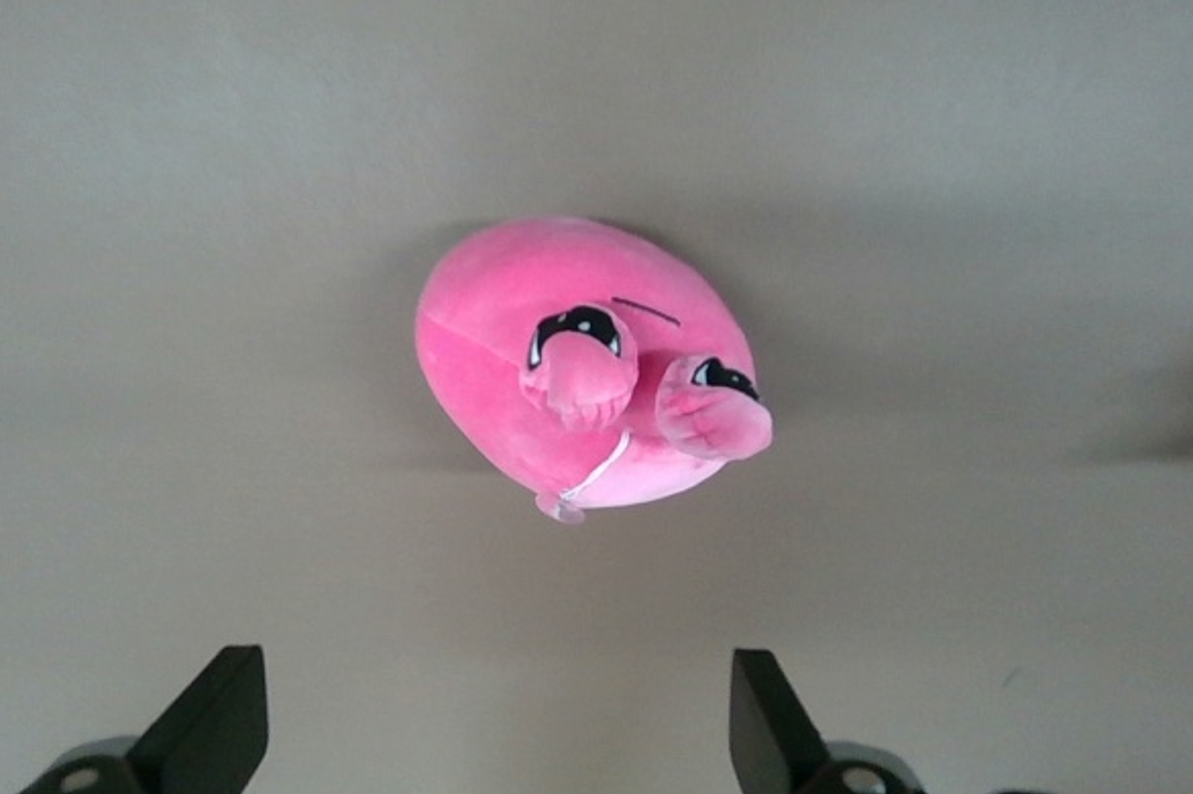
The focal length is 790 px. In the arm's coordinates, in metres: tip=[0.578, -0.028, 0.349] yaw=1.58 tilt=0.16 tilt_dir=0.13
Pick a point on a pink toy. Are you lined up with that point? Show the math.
Pink toy: pixel (579, 353)
Going straight down, the gripper lands at: (516, 412)
Gap right in the picture ≈ 0.027 m
Gap up in the picture ≈ 0.041 m
Picture right, in the arm's axes = (cos(yaw), sin(yaw)) = (cos(1.58), sin(1.58)) = (-0.009, 1.000)
Picture up, in the arm's axes = (-sin(yaw), cos(yaw)) = (-1.000, -0.009)
Move = gap right × picture right + gap up × picture up = 0.027 × (-0.009, 1.000) + 0.041 × (-1.000, -0.009) = (-0.041, 0.027) m
Goal = tip + move = (0.578, -0.028) + (-0.041, 0.027) = (0.537, -0.001) m
Distance to move = √((-0.041)² + 0.027²) = 0.049 m
Lined up (within 0.02 m)? 0.049 ≥ 0.02, so no
